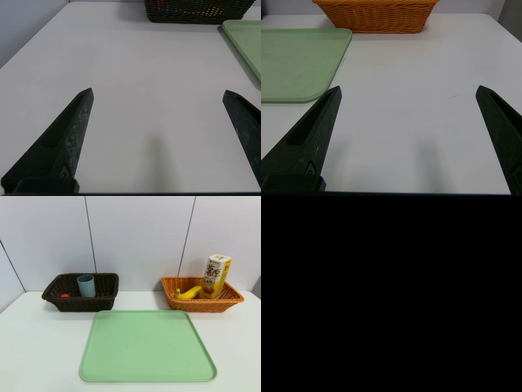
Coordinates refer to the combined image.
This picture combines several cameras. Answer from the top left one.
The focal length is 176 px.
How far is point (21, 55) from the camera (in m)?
0.324
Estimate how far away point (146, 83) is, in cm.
26.9
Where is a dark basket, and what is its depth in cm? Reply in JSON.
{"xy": [199, 12], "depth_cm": 41.1}
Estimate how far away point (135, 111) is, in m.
0.229
